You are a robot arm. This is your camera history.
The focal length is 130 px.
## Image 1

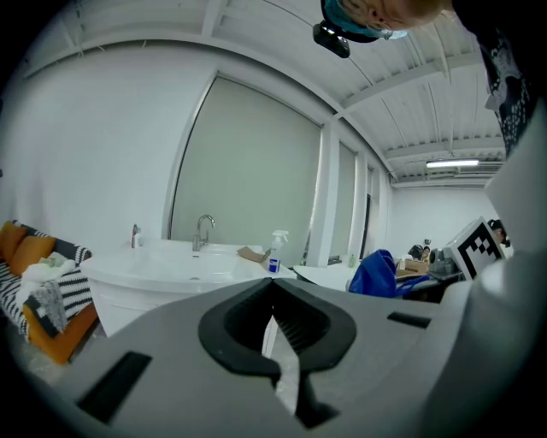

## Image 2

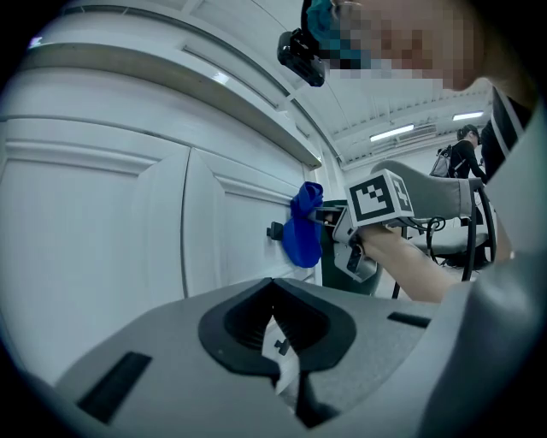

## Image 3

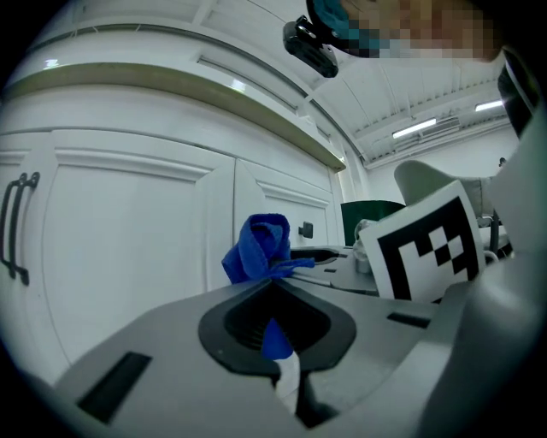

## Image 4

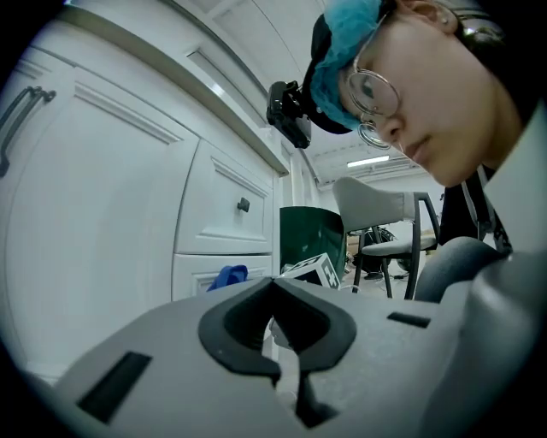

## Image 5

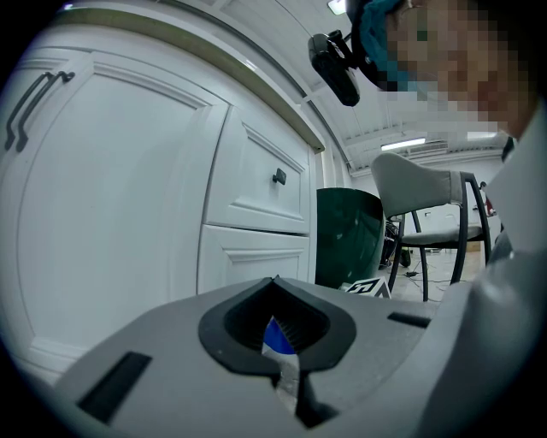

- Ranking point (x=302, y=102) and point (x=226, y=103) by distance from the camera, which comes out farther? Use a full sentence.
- As for point (x=302, y=102) and point (x=226, y=103), the farther away is point (x=302, y=102).
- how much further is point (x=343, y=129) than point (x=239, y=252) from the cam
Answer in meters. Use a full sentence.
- From the viewpoint, point (x=343, y=129) is farther than point (x=239, y=252) by approximately 2.36 m.
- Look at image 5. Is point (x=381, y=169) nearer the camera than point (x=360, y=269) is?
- yes
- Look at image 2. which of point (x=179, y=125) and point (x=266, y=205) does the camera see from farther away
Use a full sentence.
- Between point (x=266, y=205) and point (x=179, y=125), the one that lies farther from the camera is point (x=266, y=205).
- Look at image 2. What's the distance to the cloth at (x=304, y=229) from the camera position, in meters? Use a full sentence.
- The cloth at (x=304, y=229) appears at a camera distance of 0.26 m.
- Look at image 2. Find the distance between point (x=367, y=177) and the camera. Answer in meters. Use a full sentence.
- The photo places point (x=367, y=177) at a depth of 0.15 m.
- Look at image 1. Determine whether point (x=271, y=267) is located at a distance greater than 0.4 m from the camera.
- yes
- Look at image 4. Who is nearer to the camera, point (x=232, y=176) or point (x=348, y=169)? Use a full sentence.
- Between point (x=232, y=176) and point (x=348, y=169), the one closer to the camera is point (x=232, y=176).
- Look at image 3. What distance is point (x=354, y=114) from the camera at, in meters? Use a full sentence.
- From the lens, point (x=354, y=114) is about 2.06 m away.
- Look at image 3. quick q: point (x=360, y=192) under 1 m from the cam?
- no
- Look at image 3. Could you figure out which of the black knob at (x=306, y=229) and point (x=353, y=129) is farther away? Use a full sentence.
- Given the black knob at (x=306, y=229) and point (x=353, y=129), the farther one from the lens is point (x=353, y=129).
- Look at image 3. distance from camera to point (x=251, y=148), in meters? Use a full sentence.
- The distance between the camera and point (x=251, y=148) comes out to 0.20 m.
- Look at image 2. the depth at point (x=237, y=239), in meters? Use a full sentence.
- The photo places point (x=237, y=239) at a depth of 0.18 m.
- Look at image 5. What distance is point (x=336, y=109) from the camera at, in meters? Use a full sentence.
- The distance between the lens and point (x=336, y=109) is 2.01 m.
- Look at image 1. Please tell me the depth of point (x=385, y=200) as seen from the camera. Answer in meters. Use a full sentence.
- The estimated depth of point (x=385, y=200) from the camera is 2.67 m.
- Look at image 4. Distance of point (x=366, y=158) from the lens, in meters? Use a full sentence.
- Looking through the camera, point (x=366, y=158) is about 2.98 m away.
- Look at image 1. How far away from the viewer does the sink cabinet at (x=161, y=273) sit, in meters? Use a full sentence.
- Seen from the camera, the sink cabinet at (x=161, y=273) lies at a depth of 0.43 m.
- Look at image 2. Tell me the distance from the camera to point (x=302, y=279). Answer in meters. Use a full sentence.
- The photo places point (x=302, y=279) at a depth of 0.27 m.
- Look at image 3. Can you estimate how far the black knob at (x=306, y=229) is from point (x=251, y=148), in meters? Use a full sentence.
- distance from point (x=251, y=148) to the black knob at (x=306, y=229) is roughly 0.18 m
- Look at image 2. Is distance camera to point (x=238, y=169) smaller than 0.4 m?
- yes
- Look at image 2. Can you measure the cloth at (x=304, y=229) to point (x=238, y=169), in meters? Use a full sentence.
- In the real scene, the cloth at (x=304, y=229) and point (x=238, y=169) are separated by 0.17 m, point to point.
